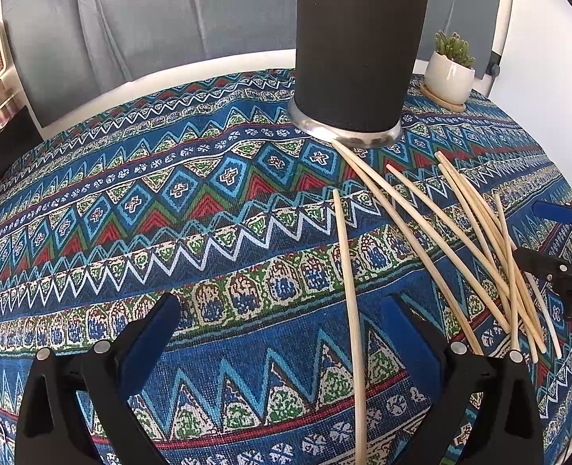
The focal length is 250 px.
### From the camera, how far is point <371, 250>? I need it in centimeters.
13.6

### From the camera, how far is point <453, 173>? I need it in centimeters.
17.5

### From the camera, how far is point <398, 273>? I need it in centimeters.
12.7

### From the camera, how far is point <356, 72>? I need it in centimeters.
14.7

### From the camera, how far is point <336, 243>? I need it in centimeters.
13.8

